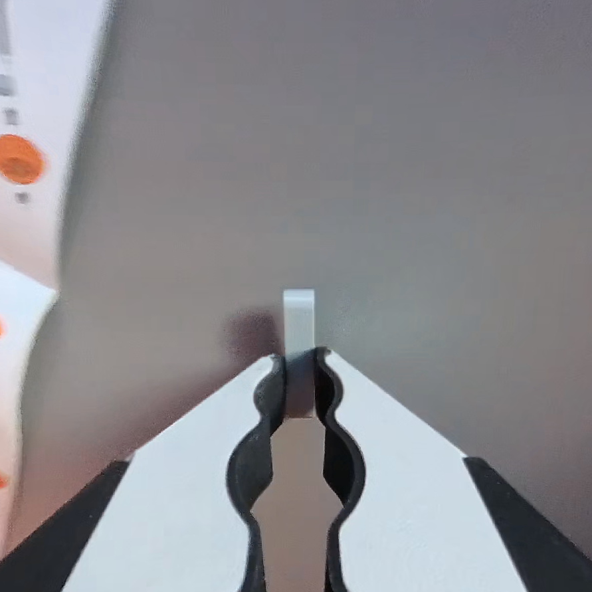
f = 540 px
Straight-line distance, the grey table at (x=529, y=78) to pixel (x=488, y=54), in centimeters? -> I'd say 1.1 cm.
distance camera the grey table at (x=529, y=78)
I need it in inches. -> Looks like 5.2 in.
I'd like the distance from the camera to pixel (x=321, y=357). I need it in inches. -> The depth is 5.1 in.
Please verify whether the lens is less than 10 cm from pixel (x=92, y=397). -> Nope.
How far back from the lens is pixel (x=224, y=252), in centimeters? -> I'd say 15.8 cm.
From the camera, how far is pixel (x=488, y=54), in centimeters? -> It's 13.2 cm away.
